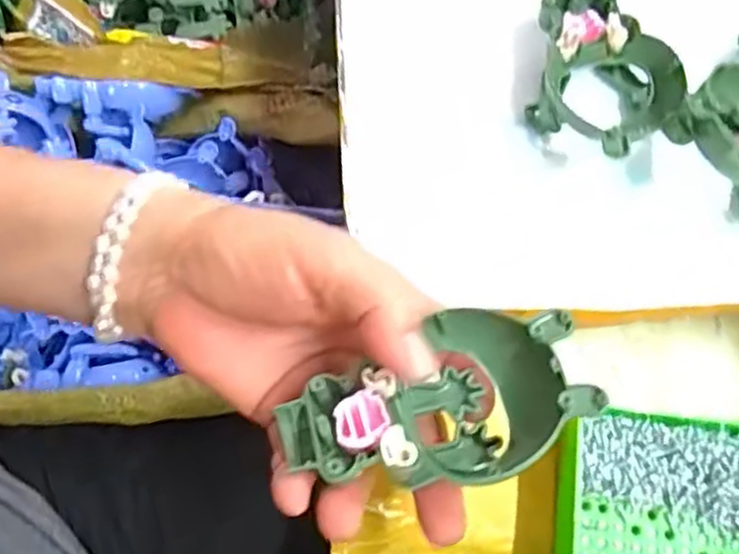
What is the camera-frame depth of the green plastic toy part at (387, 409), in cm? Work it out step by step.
Opposite edges: (286, 458), (573, 327)
Actual span across the view ≈ 10.8 cm
Apparent span = sqrt((573 - 286)^2 + (458 - 327)^2) = 315 px
Focal length ≈ 690 px
Depth = focal length * actual span / apparent span = 690 * 10.8 / 315 = 23.7 cm
